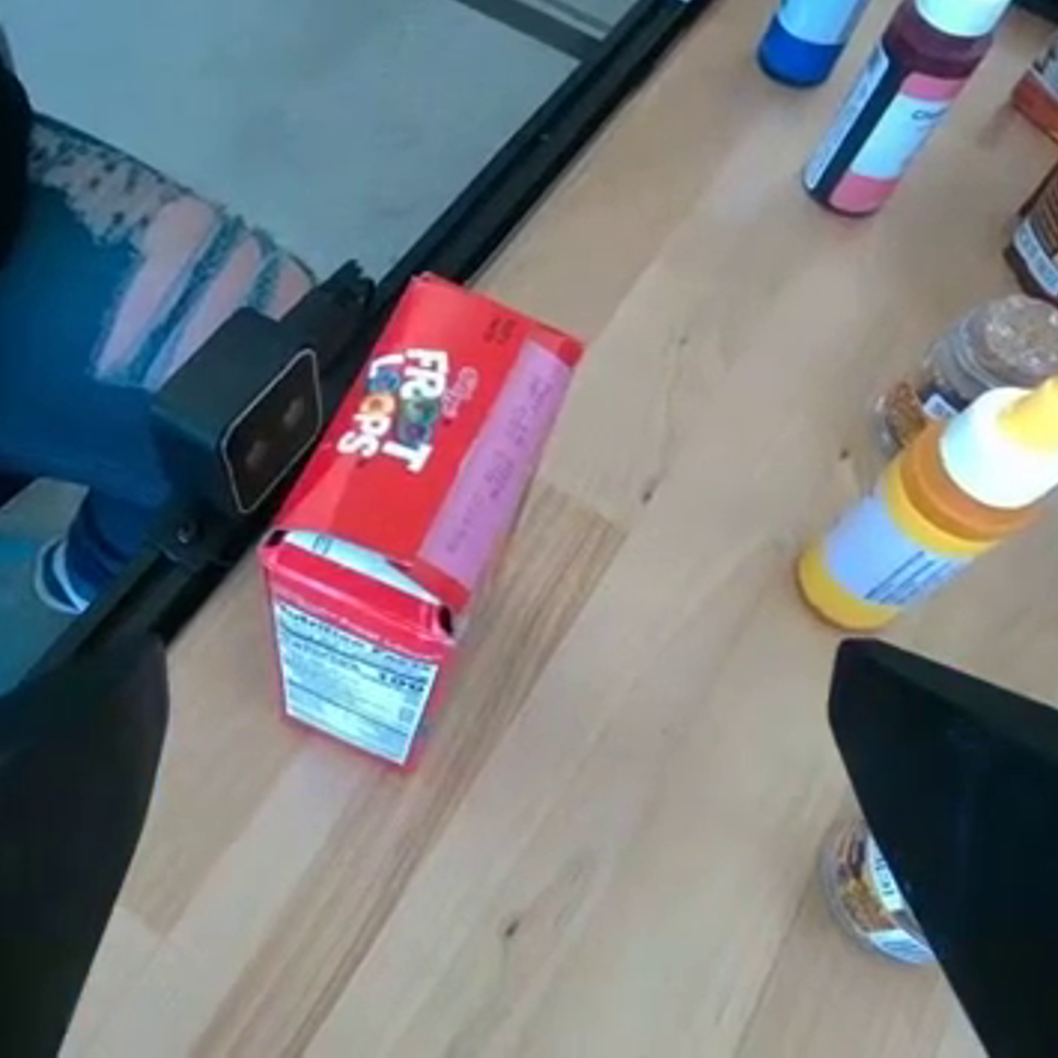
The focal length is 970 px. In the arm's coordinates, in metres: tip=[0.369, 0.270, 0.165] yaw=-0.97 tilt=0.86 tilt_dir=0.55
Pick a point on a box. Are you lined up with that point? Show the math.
Box: at (394, 526)
Where the gripper would land if lowered vertically: (420, 894)
Offset right in the image ≈ -0.013 m
Offset up in the image ≈ 0.045 m
Image right, in the arm's axes = (cos(yaw), sin(yaw)) = (cos(-0.97), sin(-0.97)) = (0.565, -0.825)
Image up, in the arm's axes = (-sin(yaw), cos(yaw)) = (0.825, 0.565)
Move = offset right × image right + offset up × image up = -0.013 × (0.565, -0.825) + 0.045 × (0.825, 0.565) = (0.030, 0.036) m
New position = tip + move = (0.369, 0.270) + (0.030, 0.036) = (0.399, 0.306) m
Length of the move = √(0.030² + 0.036²) = 0.047 m
Lined up (within 0.02 m)? 0.047 ≥ 0.02, so no
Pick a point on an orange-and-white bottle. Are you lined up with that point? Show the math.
Orange-and-white bottle: at (964, 487)
Where the gripper would land if lowered vertically: (420, 894)
Offset right in the image ≈ 0.130 m
Offset up in the image ≈ 0.085 m
Image right, in the arm's axes = (cos(yaw), sin(yaw)) = (cos(-0.97), sin(-0.97)) = (0.565, -0.825)
Image up, in the arm's axes = (-sin(yaw), cos(yaw)) = (0.825, 0.565)
Move = offset right × image right + offset up × image up = 0.130 × (0.565, -0.825) + 0.085 × (0.825, 0.565) = (0.144, -0.059) m
New position = tip + move = (0.369, 0.270) + (0.144, -0.059) = (0.513, 0.211) m
Length of the move = √(0.144² + (-0.059)²) = 0.156 m
Lined up (within 0.02 m)? 0.156 ≥ 0.02, so no
